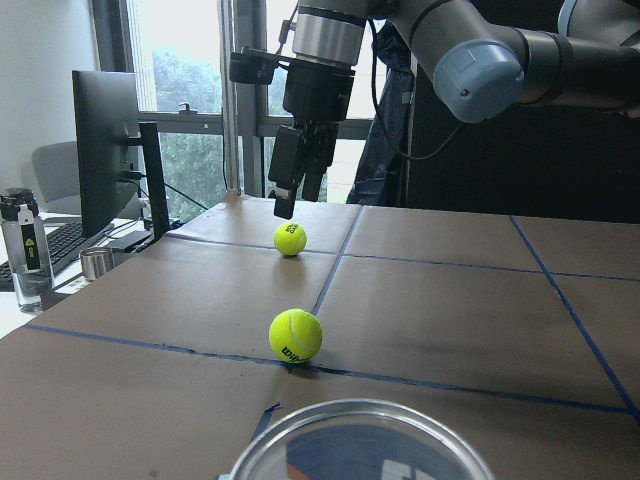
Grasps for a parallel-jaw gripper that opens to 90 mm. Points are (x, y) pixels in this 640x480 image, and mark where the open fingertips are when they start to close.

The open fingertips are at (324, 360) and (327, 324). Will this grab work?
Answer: No

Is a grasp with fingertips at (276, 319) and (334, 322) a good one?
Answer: No

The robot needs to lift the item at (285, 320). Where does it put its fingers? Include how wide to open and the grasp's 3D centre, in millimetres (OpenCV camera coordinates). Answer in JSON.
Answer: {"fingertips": [[265, 333], [326, 338]], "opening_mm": 79, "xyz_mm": [-31, 118, 589]}

